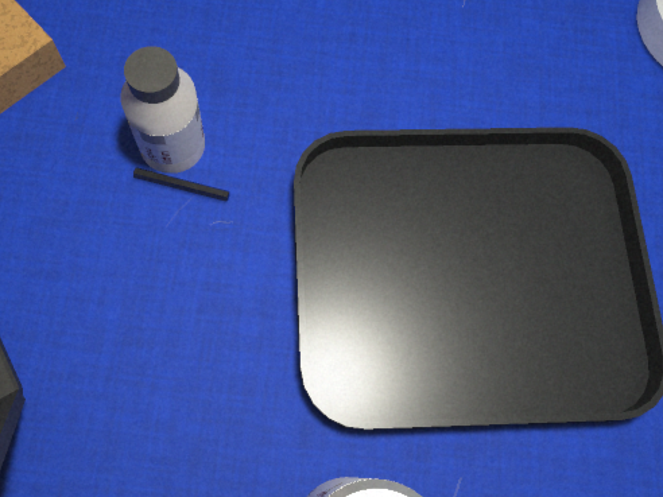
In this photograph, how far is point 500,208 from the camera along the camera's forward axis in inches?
19.01

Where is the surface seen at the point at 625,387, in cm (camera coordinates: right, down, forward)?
(18.5, 8.7, 45.3)

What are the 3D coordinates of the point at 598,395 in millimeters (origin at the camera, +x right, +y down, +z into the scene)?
(167, 92, 450)

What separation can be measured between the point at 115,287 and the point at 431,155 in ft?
0.762

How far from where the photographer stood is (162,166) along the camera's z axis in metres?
0.463

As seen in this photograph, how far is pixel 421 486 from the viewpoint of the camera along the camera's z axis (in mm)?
427

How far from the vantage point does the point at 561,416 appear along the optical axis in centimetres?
42.6

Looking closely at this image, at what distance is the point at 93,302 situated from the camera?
443 millimetres

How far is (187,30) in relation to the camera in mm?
509

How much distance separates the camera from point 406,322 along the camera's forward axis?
453 millimetres

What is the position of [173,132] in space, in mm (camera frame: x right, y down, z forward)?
(-96, -71, 420)

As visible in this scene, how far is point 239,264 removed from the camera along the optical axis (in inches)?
18.04

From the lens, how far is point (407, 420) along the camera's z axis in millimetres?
417
